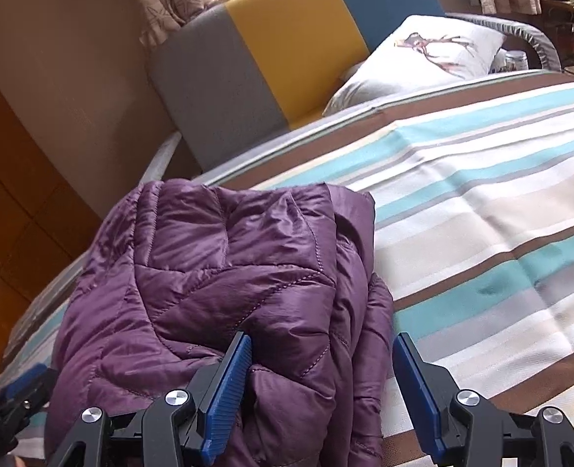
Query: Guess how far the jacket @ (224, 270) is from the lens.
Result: 160 millimeters.
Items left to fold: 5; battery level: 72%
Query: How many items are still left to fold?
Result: There are 5 items left to fold.
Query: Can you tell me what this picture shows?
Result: A crumpled purple garment or piece of fabric lies on a striped bed or couch, with dark gripper fingers in front and a white pillow in the background.
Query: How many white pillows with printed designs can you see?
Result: One pillow.
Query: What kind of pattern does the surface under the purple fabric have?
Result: It has stripes in white, light blue and brown.
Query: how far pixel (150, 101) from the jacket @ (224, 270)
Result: 1455 millimeters.
